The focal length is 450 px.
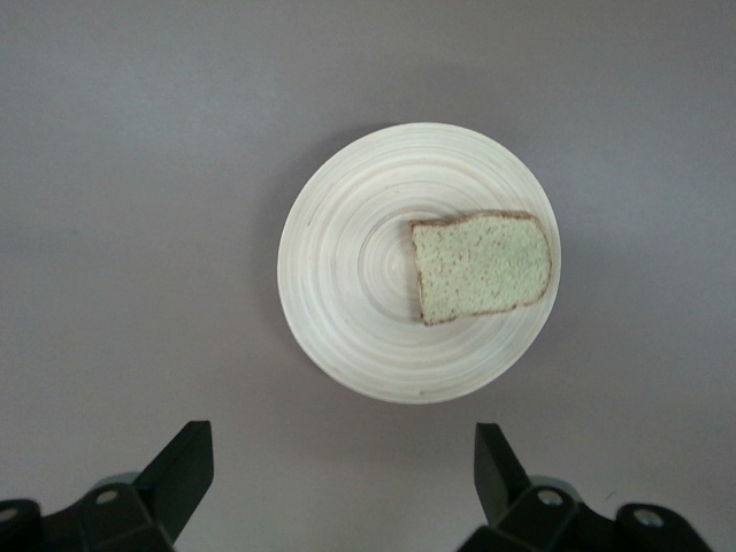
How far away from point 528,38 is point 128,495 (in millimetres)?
518

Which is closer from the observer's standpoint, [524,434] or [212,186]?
[212,186]

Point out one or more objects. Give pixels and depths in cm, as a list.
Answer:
- plate [345, 266]: 48.6 cm

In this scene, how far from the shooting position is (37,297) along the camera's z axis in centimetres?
47.4

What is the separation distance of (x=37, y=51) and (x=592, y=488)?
82.4cm

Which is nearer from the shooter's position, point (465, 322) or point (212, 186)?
point (212, 186)

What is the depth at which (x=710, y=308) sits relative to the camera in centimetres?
56.2

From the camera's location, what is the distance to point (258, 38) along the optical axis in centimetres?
43.5

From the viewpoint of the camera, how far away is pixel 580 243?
0.524 m

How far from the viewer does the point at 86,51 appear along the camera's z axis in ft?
1.385

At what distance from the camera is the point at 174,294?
1.603 feet

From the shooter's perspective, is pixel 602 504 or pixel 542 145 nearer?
pixel 542 145

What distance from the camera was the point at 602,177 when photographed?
0.507m

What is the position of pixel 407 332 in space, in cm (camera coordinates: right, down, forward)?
(4.1, 5.9, 51.1)

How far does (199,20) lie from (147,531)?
0.468m

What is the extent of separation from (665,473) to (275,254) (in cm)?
61.0

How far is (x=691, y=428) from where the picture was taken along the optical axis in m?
0.604

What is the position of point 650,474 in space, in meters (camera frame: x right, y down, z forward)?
(0.389, 0.270, 0.616)
